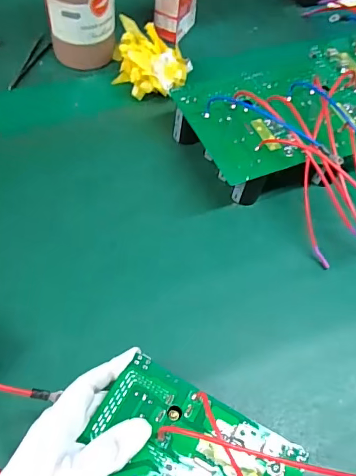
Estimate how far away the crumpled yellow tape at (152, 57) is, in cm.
57.4
